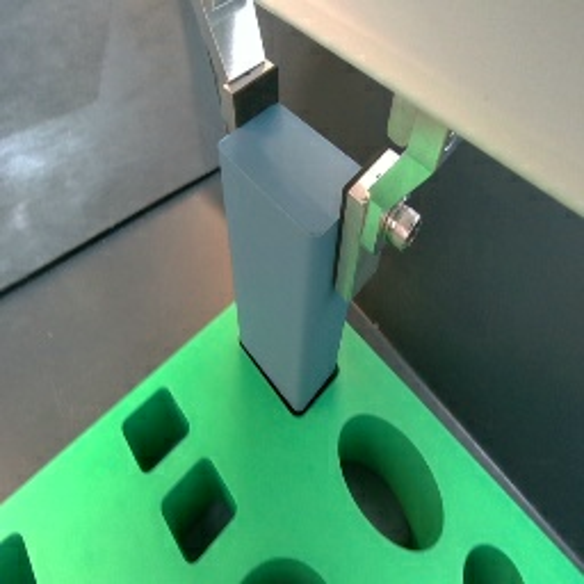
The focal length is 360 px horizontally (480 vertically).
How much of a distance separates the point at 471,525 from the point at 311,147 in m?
0.144

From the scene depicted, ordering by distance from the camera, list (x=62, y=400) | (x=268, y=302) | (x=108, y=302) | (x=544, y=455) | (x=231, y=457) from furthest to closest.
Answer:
(x=108, y=302) → (x=62, y=400) → (x=544, y=455) → (x=231, y=457) → (x=268, y=302)

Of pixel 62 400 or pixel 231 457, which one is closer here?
pixel 231 457

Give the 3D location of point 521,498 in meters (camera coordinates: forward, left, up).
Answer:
(0.214, -0.143, -0.094)

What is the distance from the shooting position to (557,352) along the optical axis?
0.188 meters

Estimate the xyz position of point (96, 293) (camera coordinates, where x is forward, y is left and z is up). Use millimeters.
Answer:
(286, 152, -1)

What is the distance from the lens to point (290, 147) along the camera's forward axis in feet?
0.416

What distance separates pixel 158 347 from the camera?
0.262 meters

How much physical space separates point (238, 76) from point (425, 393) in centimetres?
19.9

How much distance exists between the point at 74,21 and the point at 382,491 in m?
0.373

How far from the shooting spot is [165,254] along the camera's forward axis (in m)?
0.308

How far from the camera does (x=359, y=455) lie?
0.214 m

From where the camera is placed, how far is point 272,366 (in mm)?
177

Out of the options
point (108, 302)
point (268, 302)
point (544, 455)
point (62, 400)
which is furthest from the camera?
point (108, 302)

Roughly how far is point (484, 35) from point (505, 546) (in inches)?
6.47

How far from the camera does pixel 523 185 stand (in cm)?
18.4

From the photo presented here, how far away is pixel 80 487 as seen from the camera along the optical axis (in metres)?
0.166

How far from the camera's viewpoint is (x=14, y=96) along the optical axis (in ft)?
0.941

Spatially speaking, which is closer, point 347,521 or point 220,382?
point 347,521

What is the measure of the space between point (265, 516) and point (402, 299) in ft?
0.485

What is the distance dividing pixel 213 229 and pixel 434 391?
8.19 inches

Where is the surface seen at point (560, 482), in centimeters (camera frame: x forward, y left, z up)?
(19.9, -15.5, -8.1)

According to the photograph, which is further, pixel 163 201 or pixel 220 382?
pixel 163 201
